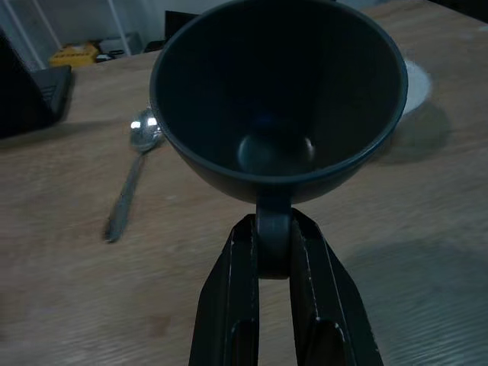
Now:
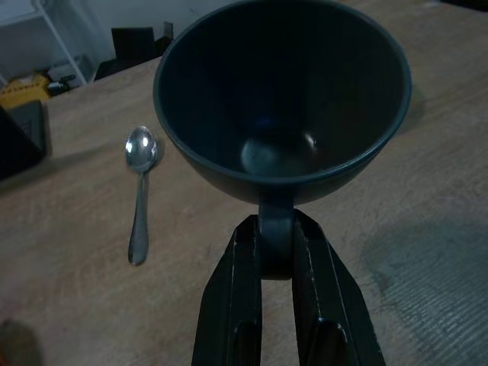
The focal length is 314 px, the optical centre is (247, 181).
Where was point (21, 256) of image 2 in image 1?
[8, 211]
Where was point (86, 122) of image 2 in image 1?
[106, 94]
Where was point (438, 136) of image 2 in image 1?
[455, 171]
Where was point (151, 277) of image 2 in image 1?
[117, 258]
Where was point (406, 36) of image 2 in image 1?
[449, 59]
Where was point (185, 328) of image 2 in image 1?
[133, 317]
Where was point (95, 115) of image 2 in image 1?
[116, 89]
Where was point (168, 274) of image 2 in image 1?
[134, 258]
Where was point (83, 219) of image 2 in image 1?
[74, 187]
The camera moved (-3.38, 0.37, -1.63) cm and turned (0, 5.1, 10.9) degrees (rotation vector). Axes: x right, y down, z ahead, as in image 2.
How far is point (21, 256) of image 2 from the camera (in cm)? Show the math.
Match in image 1: (8, 211)
Lens distortion: small
Without the rotation = (8, 211) rotated by (0, -5.1, -10.9) degrees = (-28, 264)
Parallax in x = -28 - 21 = -49 px
Pixels from centre = -28 - 247 = -275 px
Depth = (focal length * move right - pixels from centre * move ahead) / parallax = (314 * (-3.38) - (-275) * (-1.63)) / (-49) = (-1061.32 - 448.25) / (-49) = -1509.57 / (-49) = 30.8 cm
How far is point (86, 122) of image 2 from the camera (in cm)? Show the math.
Match in image 1: (106, 94)
Lens distortion: small
Without the rotation = (106, 94) rotated by (0, -5.1, -10.9) degrees = (56, 122)
Parallax in x = 56 - 86 = -30 px
Pixels from centre = 56 - 247 = -191 px
Depth = (focal length * move right - pixels from centre * move ahead) / parallax = (314 * (-3.38) - (-191) * (-1.63)) / (-30) = (-1061.32 - 311.33) / (-30) = -1372.65 / (-30) = 45.8 cm
